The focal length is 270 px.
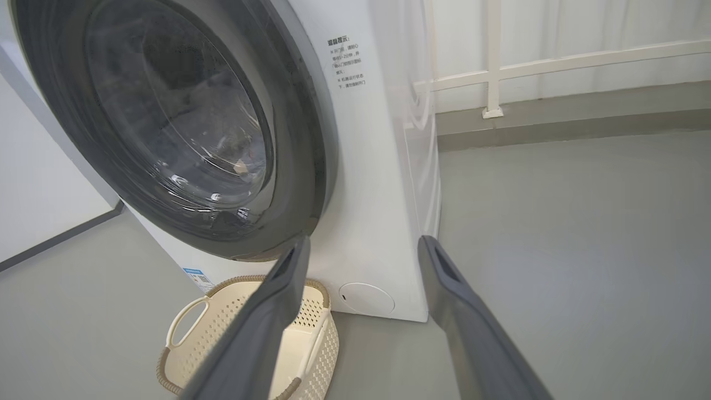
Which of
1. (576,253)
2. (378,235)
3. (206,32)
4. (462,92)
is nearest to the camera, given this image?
(206,32)

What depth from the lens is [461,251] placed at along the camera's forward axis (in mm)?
639

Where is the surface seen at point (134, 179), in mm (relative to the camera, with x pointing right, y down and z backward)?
(-380, -33, -459)

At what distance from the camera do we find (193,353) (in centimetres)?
49.1

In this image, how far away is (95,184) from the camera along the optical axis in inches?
53.00

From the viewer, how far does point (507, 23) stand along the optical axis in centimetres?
88.1

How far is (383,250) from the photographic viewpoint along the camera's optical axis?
15.88 inches

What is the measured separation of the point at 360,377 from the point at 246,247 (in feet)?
0.98

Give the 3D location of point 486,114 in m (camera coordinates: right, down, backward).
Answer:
(0.487, -0.314, -1.000)

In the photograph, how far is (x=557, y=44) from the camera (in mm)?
869

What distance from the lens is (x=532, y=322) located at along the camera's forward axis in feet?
1.53

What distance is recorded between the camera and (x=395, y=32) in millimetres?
297

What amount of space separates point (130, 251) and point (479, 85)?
151.7cm

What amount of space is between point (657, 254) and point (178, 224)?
2.956ft

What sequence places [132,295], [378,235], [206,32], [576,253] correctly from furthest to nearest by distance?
[132,295] → [576,253] → [378,235] → [206,32]

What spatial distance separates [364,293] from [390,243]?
144mm

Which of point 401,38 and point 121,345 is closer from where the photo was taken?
point 401,38

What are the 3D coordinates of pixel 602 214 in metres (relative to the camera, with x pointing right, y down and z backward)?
(0.582, 0.036, -0.619)

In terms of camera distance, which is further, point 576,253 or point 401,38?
point 576,253

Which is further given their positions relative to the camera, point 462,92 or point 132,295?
point 462,92

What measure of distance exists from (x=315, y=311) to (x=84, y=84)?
52.2 cm

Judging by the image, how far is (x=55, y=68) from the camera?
34.9 centimetres

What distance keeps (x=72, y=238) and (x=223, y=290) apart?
1.49 m
